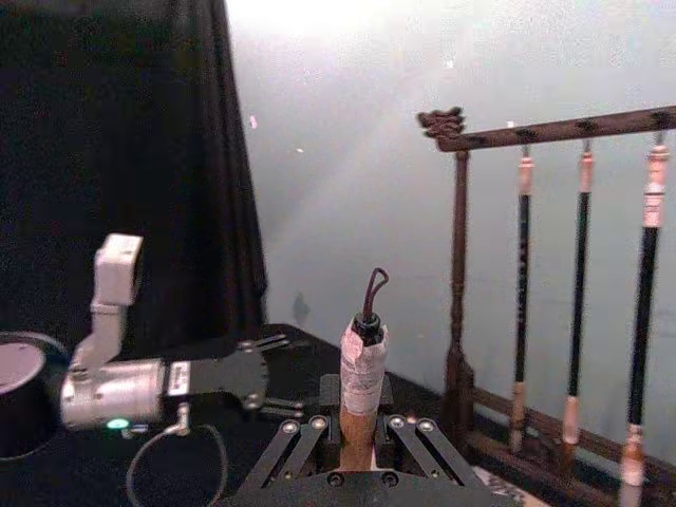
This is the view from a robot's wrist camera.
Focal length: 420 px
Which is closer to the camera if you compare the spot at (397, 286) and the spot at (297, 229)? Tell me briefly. The closer one is the spot at (397, 286).
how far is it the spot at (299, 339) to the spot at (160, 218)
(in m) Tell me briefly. Roughly 0.413 m.
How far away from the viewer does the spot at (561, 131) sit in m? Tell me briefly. 0.297 m or so.
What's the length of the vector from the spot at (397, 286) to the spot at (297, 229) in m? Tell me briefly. Just about 0.294 m.
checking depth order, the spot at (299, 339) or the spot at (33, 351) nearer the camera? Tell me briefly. The spot at (33, 351), I think.
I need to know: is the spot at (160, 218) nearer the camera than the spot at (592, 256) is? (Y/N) N
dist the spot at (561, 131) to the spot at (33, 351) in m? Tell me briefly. Looks like 0.465 m.
